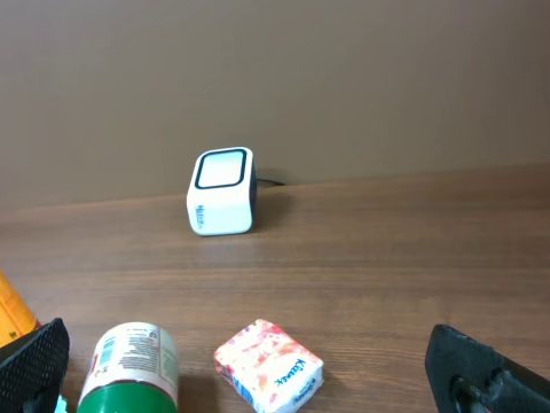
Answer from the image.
**Question:** In this photo, does point (217, 243) lie less than 0.2 m from the point the shot was taken from? Yes or no?
**Answer:** No.

**Question:** nearer the camera? point (194, 282) or point (455, 195)
**Answer:** Point (194, 282).

**Question:** Is point (317, 258) less than 0.34 m out from the lens? Yes or no?
**Answer:** No.

**Question:** Guess how far point (167, 29) is from the lens.
**Answer:** 0.542 m.

**Question:** What's the length of the vector from point (455, 195) to point (449, 359)?
**Answer:** 0.481 m.

**Question:** What is the direct line distance between point (194, 282) and point (107, 48)?
**Answer:** 0.403 m.

**Question:** What's the depth to point (449, 359)?
**Answer:** 0.088 m.

